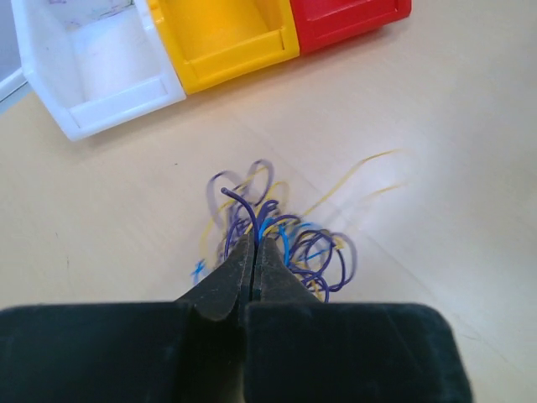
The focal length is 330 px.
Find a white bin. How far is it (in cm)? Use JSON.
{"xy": [97, 67], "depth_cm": 36.9}
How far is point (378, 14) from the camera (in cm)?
32.4
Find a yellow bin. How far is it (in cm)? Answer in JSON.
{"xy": [216, 41], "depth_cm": 36.6}
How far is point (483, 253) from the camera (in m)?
0.281
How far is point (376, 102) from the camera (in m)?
0.333
